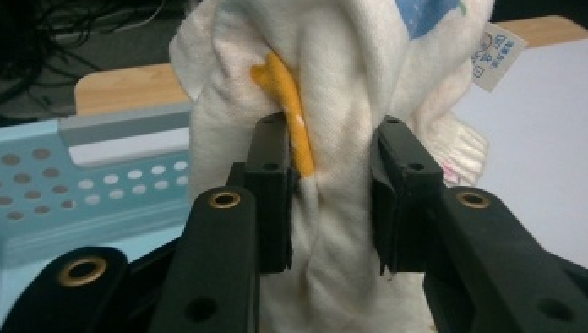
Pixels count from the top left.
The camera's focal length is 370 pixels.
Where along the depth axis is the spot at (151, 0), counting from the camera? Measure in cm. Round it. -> Depth: 180 centimeters.
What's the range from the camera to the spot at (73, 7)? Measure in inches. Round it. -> The depth is 68 inches.
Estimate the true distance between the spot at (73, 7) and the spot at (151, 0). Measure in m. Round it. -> 0.36 meters or so.
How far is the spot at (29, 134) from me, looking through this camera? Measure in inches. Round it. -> It's about 8 inches away.
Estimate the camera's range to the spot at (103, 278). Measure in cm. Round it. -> Around 6 centimeters.
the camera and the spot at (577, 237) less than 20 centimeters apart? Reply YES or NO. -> NO
